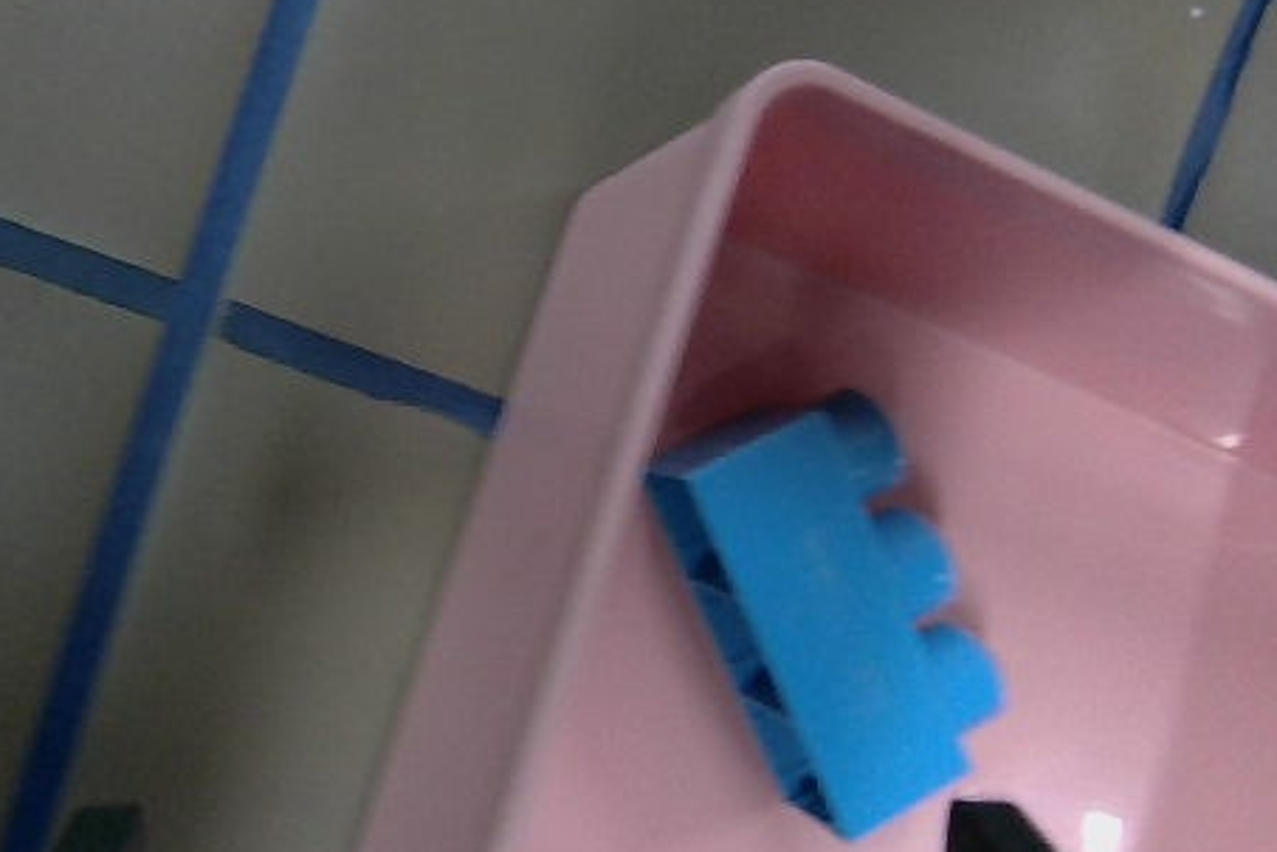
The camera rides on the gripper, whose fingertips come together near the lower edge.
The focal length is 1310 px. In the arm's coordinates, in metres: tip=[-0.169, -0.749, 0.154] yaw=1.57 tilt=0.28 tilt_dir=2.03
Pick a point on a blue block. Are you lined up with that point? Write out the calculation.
Blue block: pixel (816, 585)
Spot straight below the gripper: (345, 599)
Error right in the picture ≈ 0.102 m
Error up in the picture ≈ 0.003 m
Picture right, in the arm's axes = (cos(yaw), sin(yaw)) = (cos(1.57), sin(1.57)) = (0.001, 1.000)
Picture up, in the arm's axes = (-sin(yaw), cos(yaw)) = (-1.000, 0.001)
Move = error right × picture right + error up × picture up = 0.102 × (0.001, 1.000) + 0.003 × (-1.000, 0.001) = (-0.003, 0.102) m
Target = tip + move = (-0.169, -0.749) + (-0.003, 0.102) = (-0.172, -0.647) m
Distance to move = √((-0.003)² + 0.102²) = 0.102 m
Lined up (within 0.02 m)? 0.102 ≥ 0.02, so no
